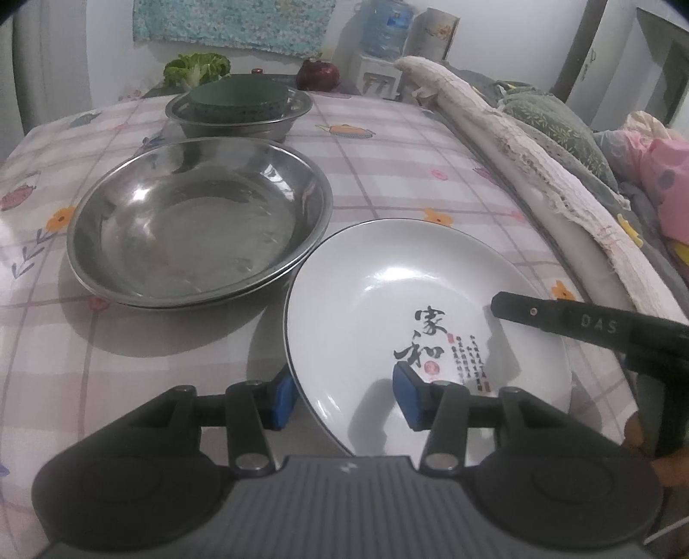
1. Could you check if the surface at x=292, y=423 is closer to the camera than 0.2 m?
Yep
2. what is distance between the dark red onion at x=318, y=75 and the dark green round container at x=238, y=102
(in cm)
The distance is about 38.8 cm.
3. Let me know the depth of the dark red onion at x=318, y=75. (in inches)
That's 22.4 in.
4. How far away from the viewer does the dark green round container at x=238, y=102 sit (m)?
Depth: 0.287 m.
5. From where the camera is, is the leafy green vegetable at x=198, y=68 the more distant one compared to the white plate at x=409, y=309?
Yep
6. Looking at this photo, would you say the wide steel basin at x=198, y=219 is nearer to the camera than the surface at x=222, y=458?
Nope
